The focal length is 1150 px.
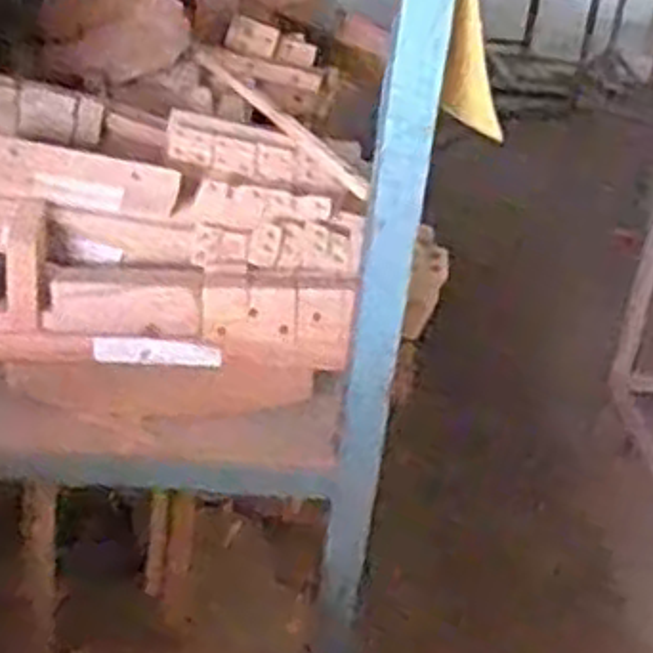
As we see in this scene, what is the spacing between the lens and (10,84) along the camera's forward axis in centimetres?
139.9

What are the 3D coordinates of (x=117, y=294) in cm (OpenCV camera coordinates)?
(-23.6, -3.6, 127.9)

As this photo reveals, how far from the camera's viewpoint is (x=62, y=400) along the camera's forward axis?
133.2 cm

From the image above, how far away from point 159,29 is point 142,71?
67 mm

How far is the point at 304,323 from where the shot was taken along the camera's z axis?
4.246 ft

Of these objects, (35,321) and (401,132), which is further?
(35,321)

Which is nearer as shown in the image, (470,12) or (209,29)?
(470,12)

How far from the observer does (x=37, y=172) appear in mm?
1301

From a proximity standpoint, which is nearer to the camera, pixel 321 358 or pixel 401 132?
pixel 401 132

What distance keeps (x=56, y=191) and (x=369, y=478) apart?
0.49 metres

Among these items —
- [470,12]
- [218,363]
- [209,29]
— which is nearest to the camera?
[470,12]

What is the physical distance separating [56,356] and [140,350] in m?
0.10

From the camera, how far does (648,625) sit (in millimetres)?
2379

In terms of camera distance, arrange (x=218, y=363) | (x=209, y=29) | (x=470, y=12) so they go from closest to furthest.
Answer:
(x=470, y=12)
(x=218, y=363)
(x=209, y=29)

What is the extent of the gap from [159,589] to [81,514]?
0.599ft

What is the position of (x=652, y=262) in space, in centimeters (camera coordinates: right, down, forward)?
(74.8, -15.0, 270.8)

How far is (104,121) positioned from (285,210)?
29.8 cm

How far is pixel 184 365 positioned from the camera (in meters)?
1.28

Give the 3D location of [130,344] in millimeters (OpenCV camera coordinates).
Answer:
(-223, 20, 1290)

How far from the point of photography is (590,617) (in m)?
2.52

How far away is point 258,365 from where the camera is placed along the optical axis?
4.274 ft

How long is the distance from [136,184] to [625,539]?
1.59 m

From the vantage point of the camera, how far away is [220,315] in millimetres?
1279
